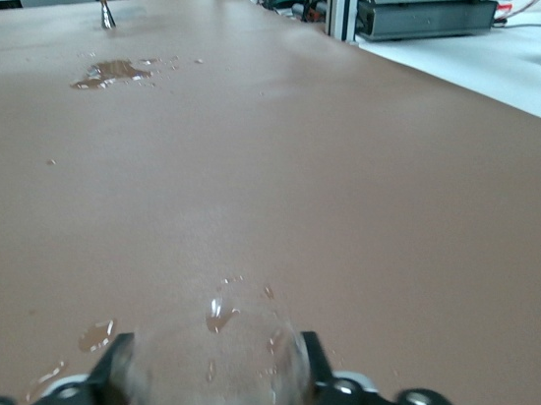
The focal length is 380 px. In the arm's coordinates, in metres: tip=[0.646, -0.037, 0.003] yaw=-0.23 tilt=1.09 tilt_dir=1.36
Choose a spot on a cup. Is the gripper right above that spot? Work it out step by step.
Cup: at (212, 367)
Where the gripper would land: (221, 366)
Offset right in the image ≈ -0.003 m
Offset up in the image ≈ 0.000 m
Image right, in the arm's axes = (cos(yaw), sin(yaw)) = (cos(-0.23), sin(-0.23)) = (0.974, -0.228)
Image up, in the arm's axes = (-sin(yaw), cos(yaw)) = (0.228, 0.974)
Move = offset right × image right + offset up × image up = -0.003 × (0.974, -0.228) + 0.000 × (0.228, 0.974) = (-0.003, 0.001) m
Goal = tip + move = (0.646, -0.037) + (-0.003, 0.001) = (0.643, -0.036) m
Length of the move = √((-0.003)² + 0.001²) = 0.003 m
Lined up (within 0.02 m)? 0.003 < 0.02, so yes
